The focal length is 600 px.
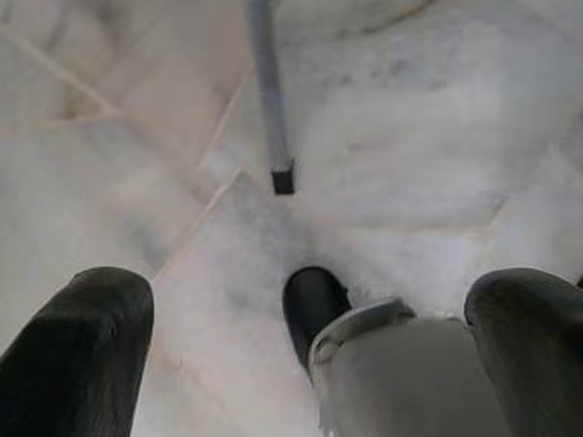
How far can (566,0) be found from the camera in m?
0.634

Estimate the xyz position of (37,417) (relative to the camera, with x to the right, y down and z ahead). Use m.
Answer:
(-0.026, 0.021, 0.060)

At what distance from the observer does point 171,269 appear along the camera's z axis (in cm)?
64.1

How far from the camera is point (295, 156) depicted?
63.9cm

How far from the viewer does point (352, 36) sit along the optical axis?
64.5cm

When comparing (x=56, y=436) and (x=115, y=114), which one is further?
(x=115, y=114)

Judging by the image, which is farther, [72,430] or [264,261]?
[264,261]

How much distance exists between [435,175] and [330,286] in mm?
159

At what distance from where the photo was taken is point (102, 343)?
7.3 centimetres

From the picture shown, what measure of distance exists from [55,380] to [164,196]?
594mm

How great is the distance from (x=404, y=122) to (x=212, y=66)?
21.3cm

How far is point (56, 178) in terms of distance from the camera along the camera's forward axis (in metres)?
0.657

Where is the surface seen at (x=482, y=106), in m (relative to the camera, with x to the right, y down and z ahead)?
(0.198, -0.115, 0.632)

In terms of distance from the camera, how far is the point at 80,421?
0.064 m

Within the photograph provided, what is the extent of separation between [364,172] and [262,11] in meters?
0.234

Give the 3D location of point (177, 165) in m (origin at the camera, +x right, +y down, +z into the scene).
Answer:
(-0.123, -0.056, 0.648)

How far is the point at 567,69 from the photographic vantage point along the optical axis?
629 mm

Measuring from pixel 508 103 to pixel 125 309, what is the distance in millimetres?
613

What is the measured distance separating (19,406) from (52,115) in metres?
0.660

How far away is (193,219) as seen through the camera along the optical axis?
0.643m

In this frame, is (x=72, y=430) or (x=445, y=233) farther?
(x=445, y=233)
